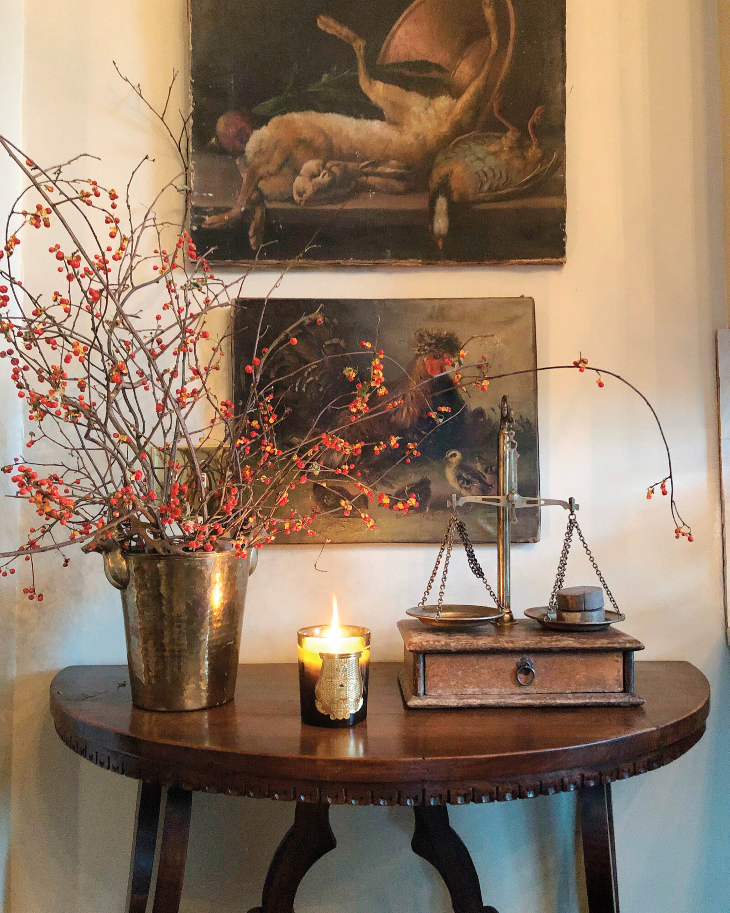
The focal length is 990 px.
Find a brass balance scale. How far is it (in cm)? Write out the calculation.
Pixel: (510, 642)
Endpoints: (502, 399), (545, 705)
Size in pixels = sqrt((545 - 502)^2 + (705 - 399)^2) = 309 px
Actual size: about 37.3 cm
Depth = focal length * actual size / size in pixels = 990 * 37.3 / 309 = 119.5 cm
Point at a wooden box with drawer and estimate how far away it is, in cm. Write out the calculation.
Pixel: (516, 666)
Endpoints: (403, 664), (631, 668)
Size in pixels = sqrt((631 - 403)^2 + (668 - 664)^2) = 228 px
Actual size: about 27.4 cm
Depth = focal length * actual size / size in pixels = 990 * 27.4 / 228 = 119.0 cm
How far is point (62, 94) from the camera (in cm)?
148.7
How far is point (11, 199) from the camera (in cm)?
143.6
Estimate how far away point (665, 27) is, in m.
1.492
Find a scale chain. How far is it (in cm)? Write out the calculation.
Pixel: (447, 558)
Endpoints: (438, 616), (456, 513)
Size in pixels = sqrt((456 - 438)^2 + (616 - 513)^2) = 105 px
Actual size: about 13.5 cm
Depth = focal length * actual size / size in pixels = 990 * 13.5 / 105 = 127.3 cm
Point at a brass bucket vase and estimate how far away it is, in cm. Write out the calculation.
Pixel: (180, 625)
Endpoints: (179, 556), (184, 709)
Size in pixels = sqrt((184 - 179)^2 + (709 - 556)^2) = 153 px
Actual size: about 18.1 cm
Depth = focal length * actual size / size in pixels = 990 * 18.1 / 153 = 117.1 cm
